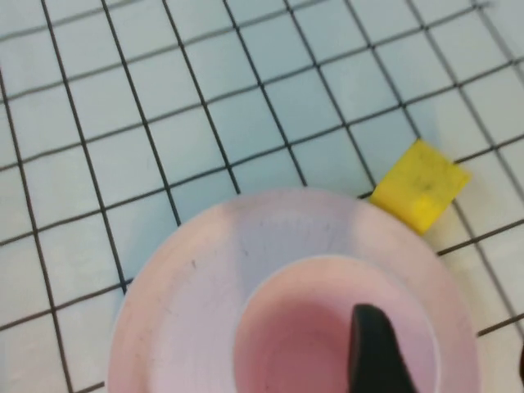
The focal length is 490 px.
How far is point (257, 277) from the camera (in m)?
0.28
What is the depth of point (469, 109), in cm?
31.7
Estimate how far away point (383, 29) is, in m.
0.34
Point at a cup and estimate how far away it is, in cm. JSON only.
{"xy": [300, 336], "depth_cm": 26.6}
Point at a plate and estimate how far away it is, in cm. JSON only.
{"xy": [177, 286], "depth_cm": 27.4}
